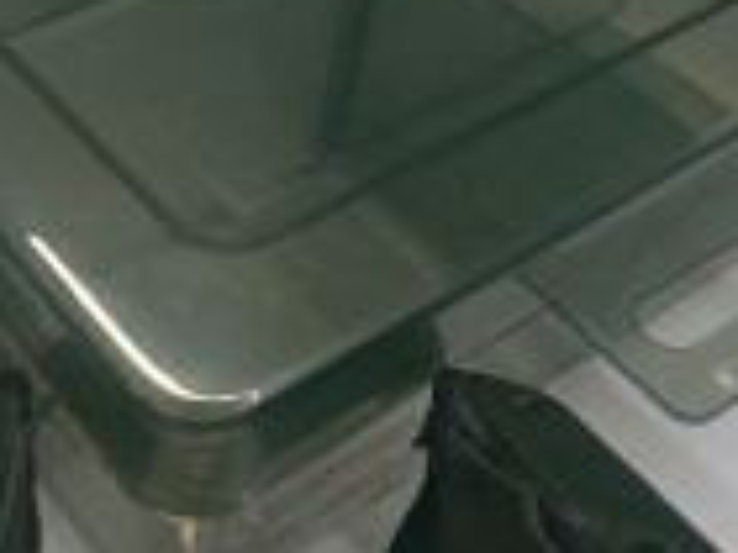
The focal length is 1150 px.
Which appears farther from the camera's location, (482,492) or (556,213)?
(556,213)

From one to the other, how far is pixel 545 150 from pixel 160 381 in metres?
0.046

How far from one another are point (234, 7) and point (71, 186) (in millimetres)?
30

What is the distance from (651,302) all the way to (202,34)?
2.03 inches

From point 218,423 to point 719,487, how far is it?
0.279 ft

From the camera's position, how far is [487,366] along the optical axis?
10.6cm

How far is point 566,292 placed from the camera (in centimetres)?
11.5

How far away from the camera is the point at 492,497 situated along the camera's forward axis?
0.266ft

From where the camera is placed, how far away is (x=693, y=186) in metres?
0.122

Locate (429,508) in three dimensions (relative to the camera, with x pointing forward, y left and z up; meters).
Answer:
(0.090, -0.004, -0.018)

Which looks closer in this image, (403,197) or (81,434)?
(81,434)

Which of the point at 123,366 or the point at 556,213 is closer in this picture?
the point at 123,366

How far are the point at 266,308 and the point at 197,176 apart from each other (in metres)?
0.017

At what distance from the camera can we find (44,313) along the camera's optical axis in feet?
0.281

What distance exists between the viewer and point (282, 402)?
0.303ft

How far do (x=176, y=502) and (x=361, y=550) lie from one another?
0.055 metres

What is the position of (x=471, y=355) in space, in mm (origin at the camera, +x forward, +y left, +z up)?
(100, -8, -7)

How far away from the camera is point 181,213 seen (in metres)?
0.101

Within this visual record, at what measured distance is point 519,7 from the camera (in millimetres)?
137

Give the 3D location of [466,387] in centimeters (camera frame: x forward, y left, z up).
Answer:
(9.2, -0.7, -0.9)

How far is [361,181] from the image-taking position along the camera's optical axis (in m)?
0.108
